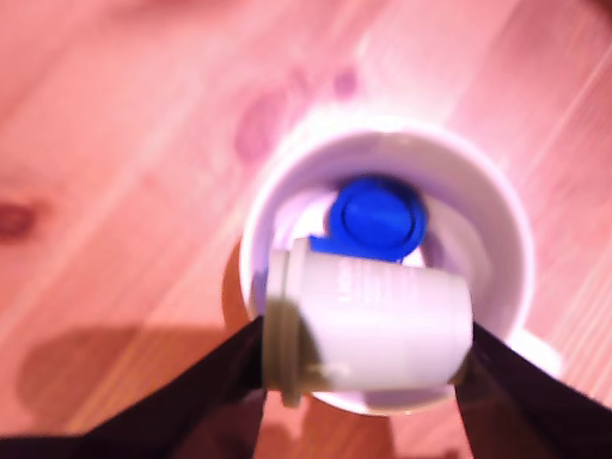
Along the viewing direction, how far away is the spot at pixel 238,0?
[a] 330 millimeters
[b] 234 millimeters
b
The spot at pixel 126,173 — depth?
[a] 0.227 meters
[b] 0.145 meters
a
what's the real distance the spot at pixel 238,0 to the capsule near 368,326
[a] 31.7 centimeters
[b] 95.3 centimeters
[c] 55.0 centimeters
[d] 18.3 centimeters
d
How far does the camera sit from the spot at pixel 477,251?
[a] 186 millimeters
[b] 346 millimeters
a
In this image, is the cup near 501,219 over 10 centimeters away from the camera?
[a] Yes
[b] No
a
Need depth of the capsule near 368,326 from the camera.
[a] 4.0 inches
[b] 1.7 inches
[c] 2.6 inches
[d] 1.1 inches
a
